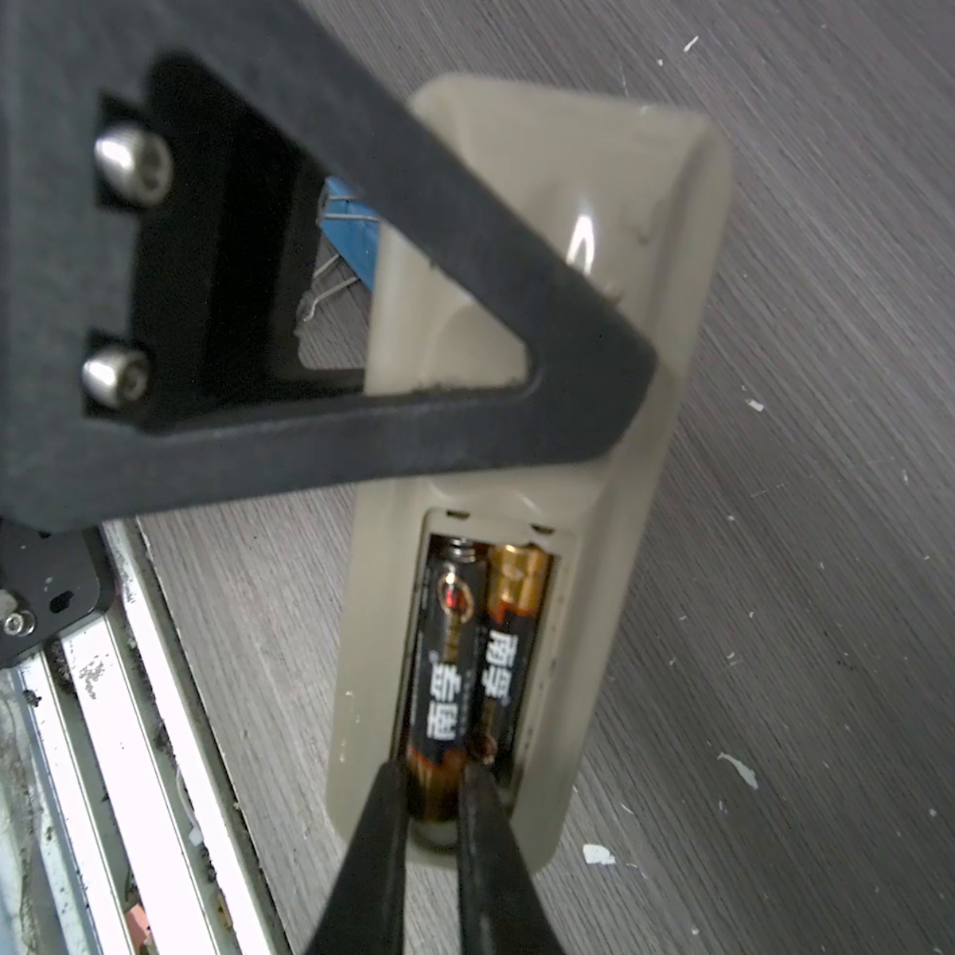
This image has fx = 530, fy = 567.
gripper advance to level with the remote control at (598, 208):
16 millimetres
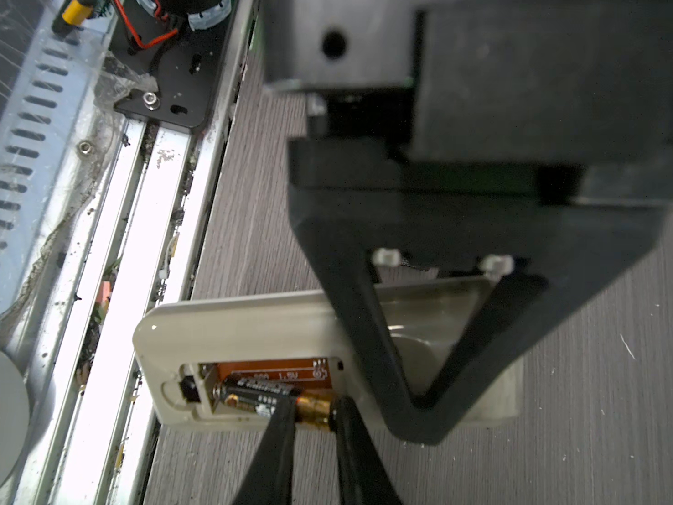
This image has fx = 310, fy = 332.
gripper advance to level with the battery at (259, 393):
9 millimetres
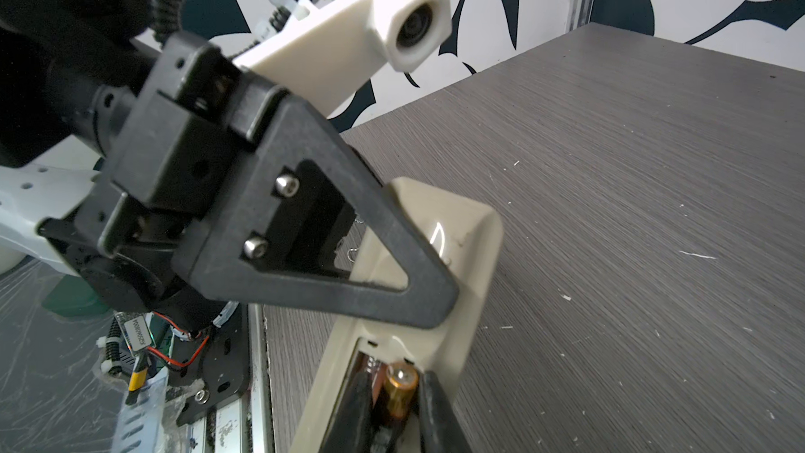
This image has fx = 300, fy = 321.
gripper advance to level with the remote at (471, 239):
25 millimetres
